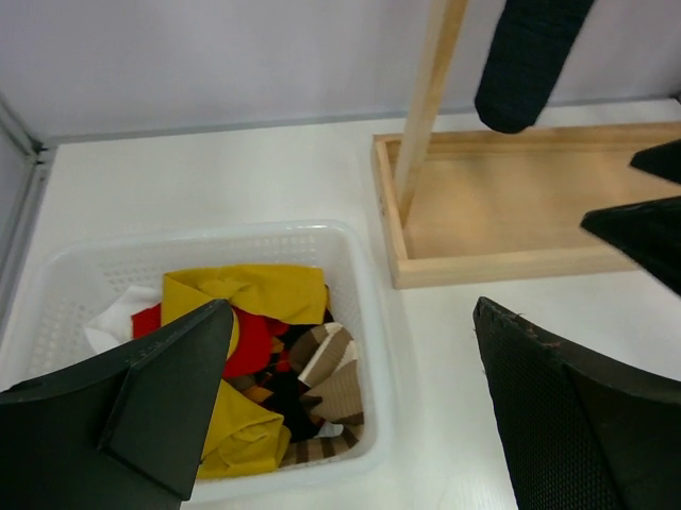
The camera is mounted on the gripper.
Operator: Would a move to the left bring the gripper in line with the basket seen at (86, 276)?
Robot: yes
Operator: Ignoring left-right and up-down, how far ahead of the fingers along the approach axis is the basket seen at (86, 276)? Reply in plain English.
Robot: The forward offset of the basket seen at (86, 276) from the gripper's fingertips along the tool axis is 19.7 cm.
